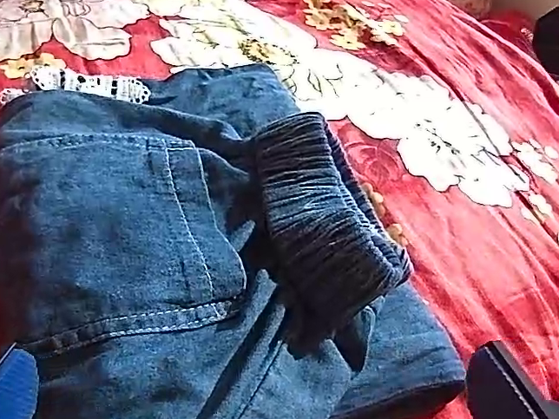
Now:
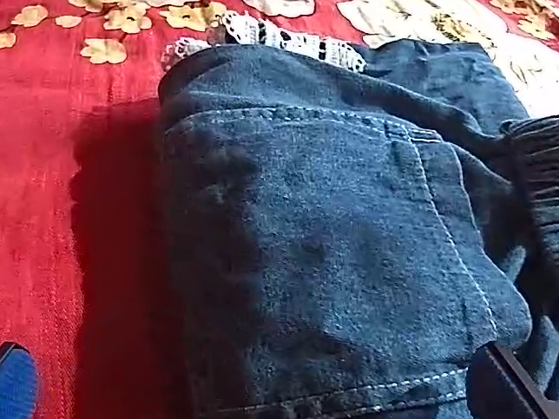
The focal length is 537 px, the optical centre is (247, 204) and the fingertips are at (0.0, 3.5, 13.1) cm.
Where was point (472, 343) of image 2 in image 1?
[190, 289]
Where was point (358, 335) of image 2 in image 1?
[100, 285]
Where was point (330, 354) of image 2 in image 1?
[80, 300]
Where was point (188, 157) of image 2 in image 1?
out of view
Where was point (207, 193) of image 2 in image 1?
[9, 203]
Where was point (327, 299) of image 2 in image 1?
[79, 264]
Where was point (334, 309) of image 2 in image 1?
[84, 270]
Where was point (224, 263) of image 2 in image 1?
[17, 249]
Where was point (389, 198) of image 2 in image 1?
[138, 193]
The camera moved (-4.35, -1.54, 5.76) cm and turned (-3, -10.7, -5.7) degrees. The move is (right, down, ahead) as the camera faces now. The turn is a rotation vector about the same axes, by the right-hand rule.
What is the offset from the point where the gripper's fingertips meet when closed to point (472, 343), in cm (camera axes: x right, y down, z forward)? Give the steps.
In image 1: (190, 289)
Lens distortion: too large to triangulate
Depth by eye: about 11.9 cm
Right of the camera: about 5.5 cm
Down from the camera: about 3.4 cm
From the fingertips = (right, down, depth) - fingertips = (5.5, 3.4, 11.9) - (0.0, 3.5, 13.1) = (5.5, -0.1, -1.2) cm
Is that point where the fingertips would close? no
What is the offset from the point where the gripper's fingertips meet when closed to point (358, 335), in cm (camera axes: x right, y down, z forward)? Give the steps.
In image 1: (100, 285)
Lens distortion: too large to triangulate
Depth by eye: about 11.9 cm
Right of the camera: about 2.6 cm
Down from the camera: about 3.0 cm
From the fingertips = (right, down, depth) - fingertips = (2.6, 3.0, 11.9) - (0.0, 3.5, 13.1) = (2.6, -0.5, -1.2) cm
Is that point where the fingertips would close? maybe
